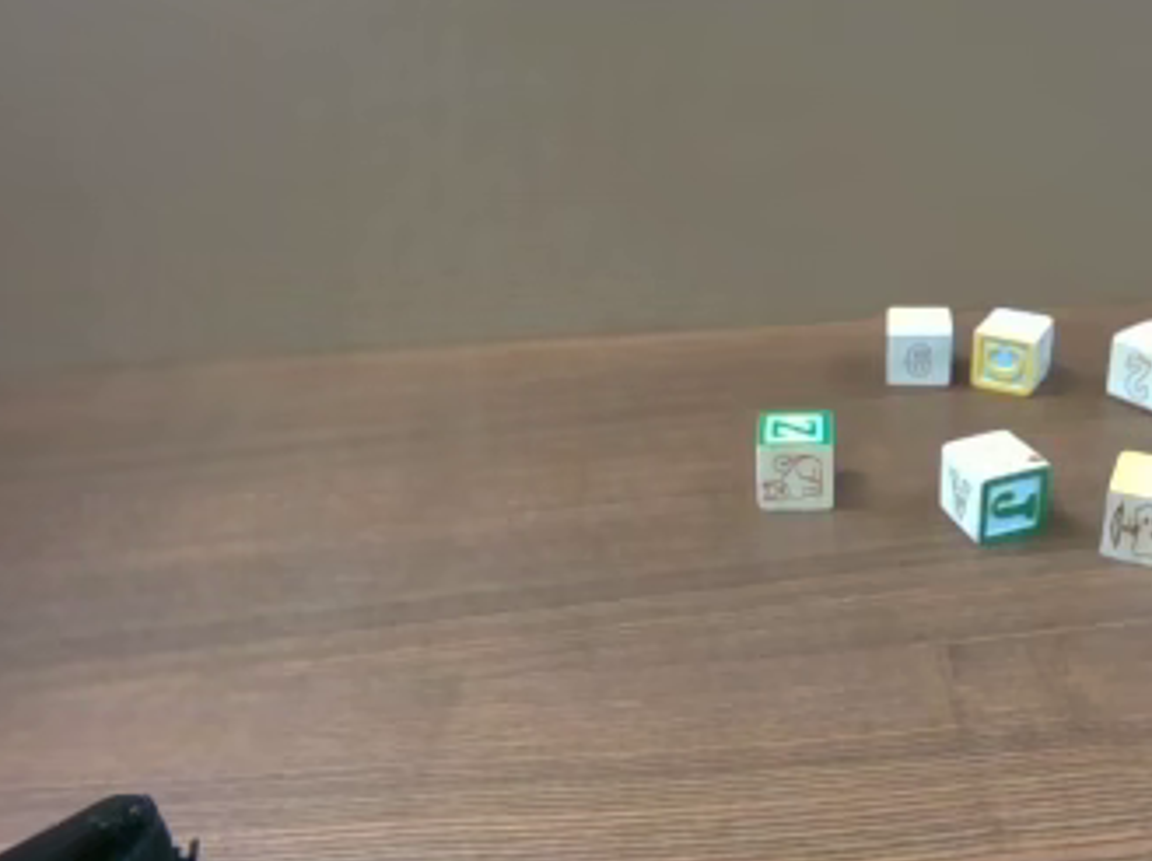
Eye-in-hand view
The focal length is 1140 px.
From the camera, how far is the neighbour cube at (992, 467)? Tell me briefly. -> Roughly 42.8 cm from the viewpoint.
Quick check: width of the neighbour cube at (992, 467)? Tell me briefly. -> Approximately 3.9 cm.
